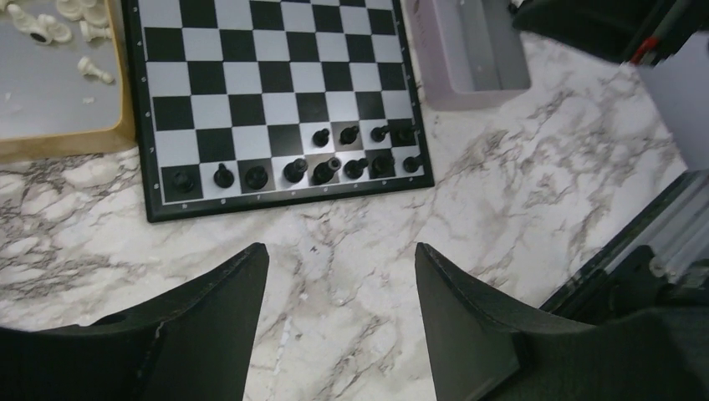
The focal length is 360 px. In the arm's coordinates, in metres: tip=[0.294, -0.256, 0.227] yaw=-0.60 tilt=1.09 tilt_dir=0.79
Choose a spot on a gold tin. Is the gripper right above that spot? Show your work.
Gold tin: at (58, 144)
Spot straight below the gripper: (274, 263)
Gap right in the picture ≈ -0.171 m
Gap up in the picture ≈ 0.087 m
Picture right, in the arm's axes = (cos(yaw), sin(yaw)) = (cos(-0.60), sin(-0.60)) = (0.825, -0.565)
Picture up, in the arm's axes = (-sin(yaw), cos(yaw)) = (0.565, 0.825)
Move = gap right · picture right + gap up · picture up = -0.171 · (0.825, -0.565) + 0.087 · (0.565, 0.825) = (-0.092, 0.168) m
Goal = tip + move = (0.294, -0.256) + (-0.092, 0.168) = (0.202, -0.088) m
Length of the move = √((-0.092)² + 0.168²) = 0.192 m
Lined up (within 0.02 m)? 0.192 ≥ 0.02, so no
